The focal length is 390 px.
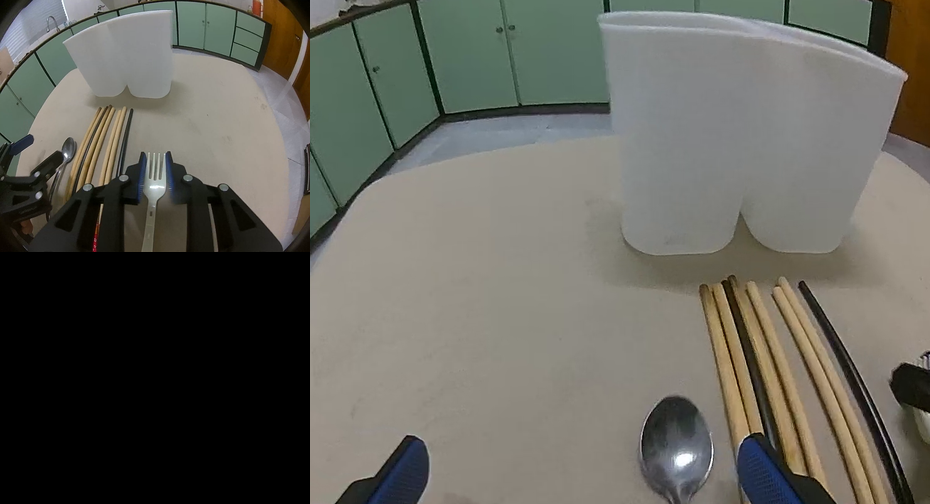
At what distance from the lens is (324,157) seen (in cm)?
108.7

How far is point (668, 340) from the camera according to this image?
167 mm

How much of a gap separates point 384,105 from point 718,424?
1.810m

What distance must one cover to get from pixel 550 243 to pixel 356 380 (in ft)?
0.432

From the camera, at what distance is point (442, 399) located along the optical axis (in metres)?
0.144

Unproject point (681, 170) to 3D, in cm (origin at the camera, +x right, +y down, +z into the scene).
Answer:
(2.9, -3.8, 17.4)

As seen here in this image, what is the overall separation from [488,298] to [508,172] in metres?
0.135

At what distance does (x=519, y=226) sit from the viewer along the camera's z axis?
234mm

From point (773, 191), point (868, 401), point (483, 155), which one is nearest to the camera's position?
point (868, 401)

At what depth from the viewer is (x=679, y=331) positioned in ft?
0.562

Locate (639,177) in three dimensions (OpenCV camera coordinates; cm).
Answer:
(0.9, -3.5, 18.0)

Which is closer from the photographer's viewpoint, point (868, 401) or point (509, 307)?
point (868, 401)

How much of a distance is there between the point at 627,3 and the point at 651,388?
164.7cm

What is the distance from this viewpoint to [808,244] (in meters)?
0.208

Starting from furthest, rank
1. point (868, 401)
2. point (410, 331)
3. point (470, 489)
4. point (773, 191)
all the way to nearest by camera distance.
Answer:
point (773, 191) → point (410, 331) → point (868, 401) → point (470, 489)

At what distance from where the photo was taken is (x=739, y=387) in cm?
14.7

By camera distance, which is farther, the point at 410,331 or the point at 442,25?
the point at 442,25

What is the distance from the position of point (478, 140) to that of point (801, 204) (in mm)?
1667

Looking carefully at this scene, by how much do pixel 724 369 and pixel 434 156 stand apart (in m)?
1.703

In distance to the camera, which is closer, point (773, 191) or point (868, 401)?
point (868, 401)

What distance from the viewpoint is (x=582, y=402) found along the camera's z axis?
14.4cm

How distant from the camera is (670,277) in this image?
197mm

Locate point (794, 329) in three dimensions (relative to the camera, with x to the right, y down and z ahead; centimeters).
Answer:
(8.4, 3.4, 16.8)
